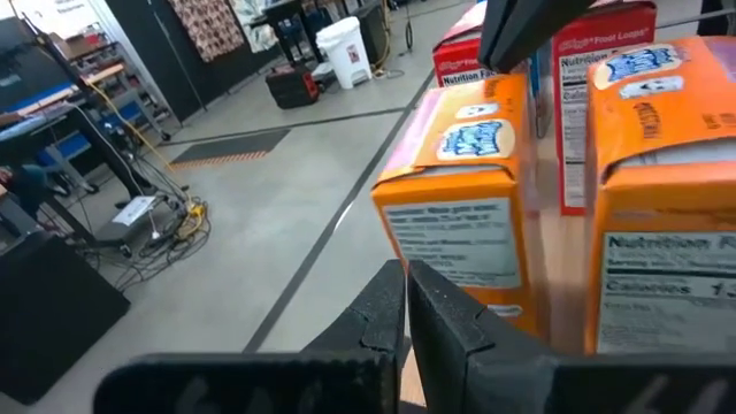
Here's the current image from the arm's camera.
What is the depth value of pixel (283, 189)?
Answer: 258.7 centimetres.
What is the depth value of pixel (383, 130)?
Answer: 280.8 centimetres.
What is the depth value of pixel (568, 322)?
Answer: 18.5 centimetres.
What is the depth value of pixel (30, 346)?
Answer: 169.9 centimetres.
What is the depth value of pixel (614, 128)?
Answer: 9.0 centimetres.
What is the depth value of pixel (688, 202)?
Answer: 8.0 centimetres.
